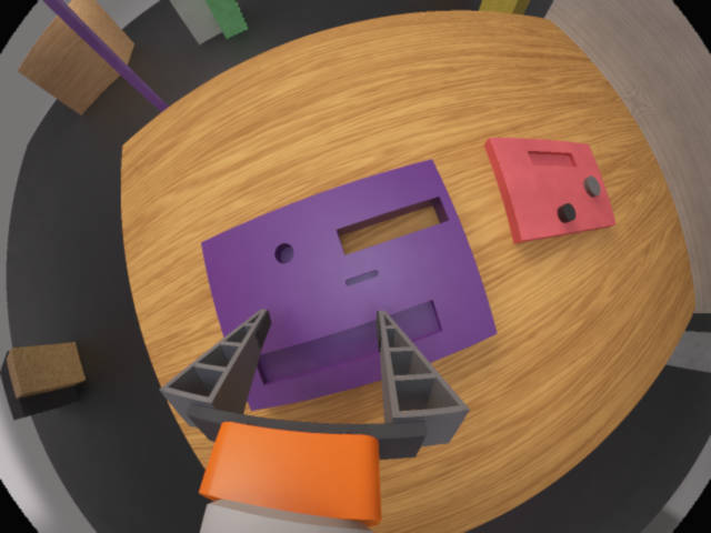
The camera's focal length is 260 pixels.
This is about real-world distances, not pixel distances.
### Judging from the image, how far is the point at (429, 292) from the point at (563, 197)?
0.157 m

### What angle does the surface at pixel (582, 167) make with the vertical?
90 deg

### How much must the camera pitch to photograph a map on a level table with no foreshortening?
7 deg

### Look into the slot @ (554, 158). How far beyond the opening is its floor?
0.006 m

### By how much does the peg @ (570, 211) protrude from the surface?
0.010 m

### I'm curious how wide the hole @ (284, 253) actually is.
0.014 m

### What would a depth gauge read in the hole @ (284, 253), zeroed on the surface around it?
0.013 m

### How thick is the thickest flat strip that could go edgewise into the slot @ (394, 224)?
0.018 m

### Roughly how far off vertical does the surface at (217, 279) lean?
90 deg

